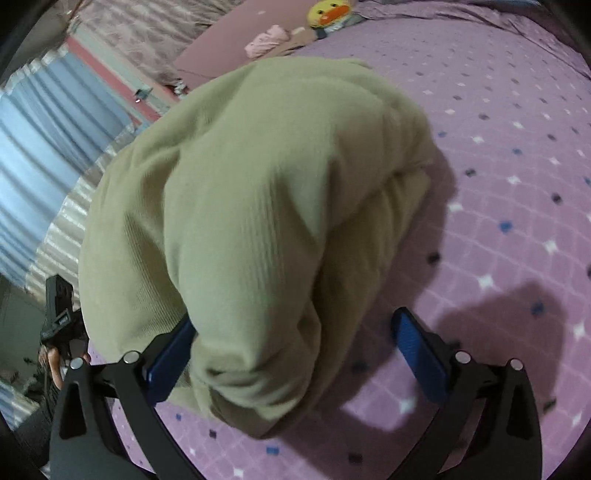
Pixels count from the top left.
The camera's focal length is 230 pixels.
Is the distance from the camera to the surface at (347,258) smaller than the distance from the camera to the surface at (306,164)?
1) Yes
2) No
2)
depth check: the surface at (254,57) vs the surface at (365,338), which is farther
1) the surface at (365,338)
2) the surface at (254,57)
2)
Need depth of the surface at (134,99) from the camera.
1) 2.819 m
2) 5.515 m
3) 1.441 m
3)
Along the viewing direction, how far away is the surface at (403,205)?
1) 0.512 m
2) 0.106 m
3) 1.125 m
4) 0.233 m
2)
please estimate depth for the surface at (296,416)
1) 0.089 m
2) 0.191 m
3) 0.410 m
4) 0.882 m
1)
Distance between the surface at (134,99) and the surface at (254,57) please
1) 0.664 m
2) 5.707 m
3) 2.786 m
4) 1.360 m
4)
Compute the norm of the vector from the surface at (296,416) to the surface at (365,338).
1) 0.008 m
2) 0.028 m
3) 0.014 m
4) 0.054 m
4)
